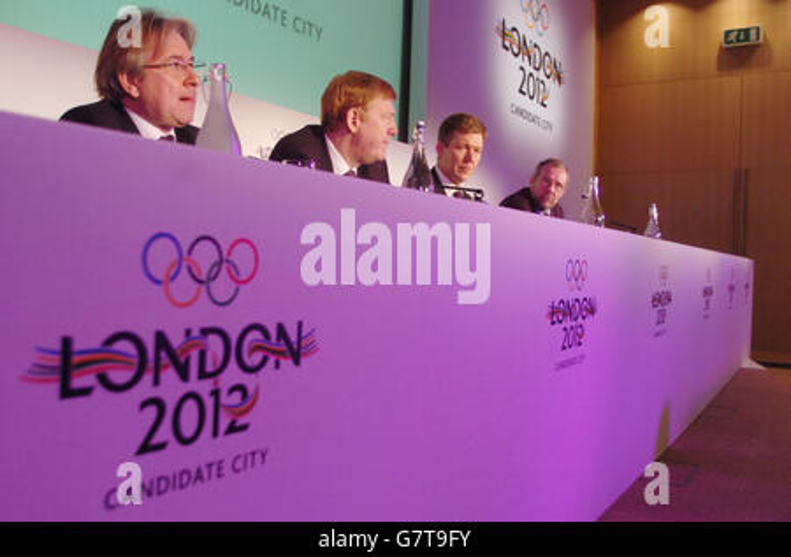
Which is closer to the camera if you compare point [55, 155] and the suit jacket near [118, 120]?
Point [55, 155], by the look of it.
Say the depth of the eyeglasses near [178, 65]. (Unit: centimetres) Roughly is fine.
Approximately 298 cm.
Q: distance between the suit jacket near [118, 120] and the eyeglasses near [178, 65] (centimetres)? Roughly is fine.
About 22 cm apart.
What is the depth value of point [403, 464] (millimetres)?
Roughly 2155 mm from the viewpoint.
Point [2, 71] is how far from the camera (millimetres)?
The camera is 3325 mm from point [2, 71].
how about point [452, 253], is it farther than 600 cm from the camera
no
